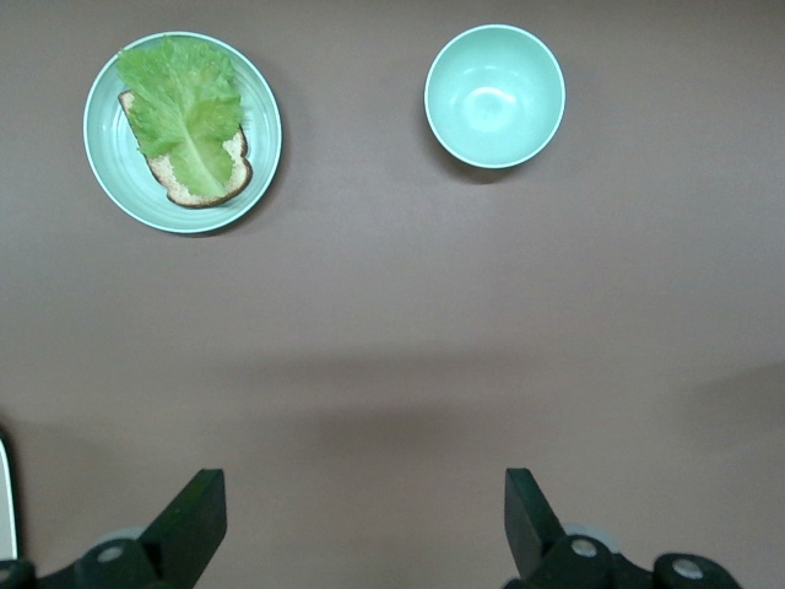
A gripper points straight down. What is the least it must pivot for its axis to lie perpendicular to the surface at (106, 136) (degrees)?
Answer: 26°
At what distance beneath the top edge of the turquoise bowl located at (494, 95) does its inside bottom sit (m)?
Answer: 0.04 m
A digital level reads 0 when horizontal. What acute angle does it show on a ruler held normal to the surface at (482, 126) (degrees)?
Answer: 88°
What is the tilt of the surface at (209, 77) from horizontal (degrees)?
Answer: 11°
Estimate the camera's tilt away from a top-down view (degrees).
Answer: 5°
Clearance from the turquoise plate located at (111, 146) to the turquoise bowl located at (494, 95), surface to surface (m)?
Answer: 0.15 m
